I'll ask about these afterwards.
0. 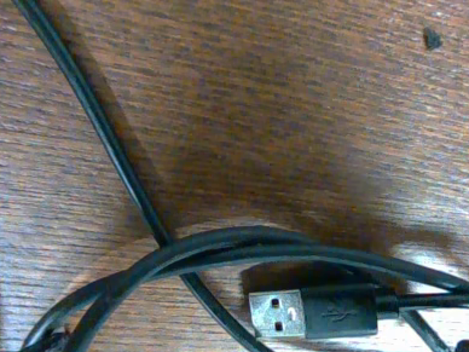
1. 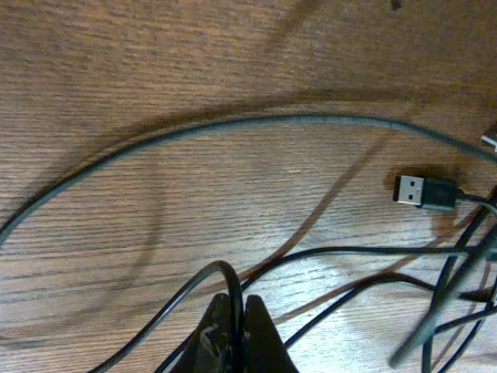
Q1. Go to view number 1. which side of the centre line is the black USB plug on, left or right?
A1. right

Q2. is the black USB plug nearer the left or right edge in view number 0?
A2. right

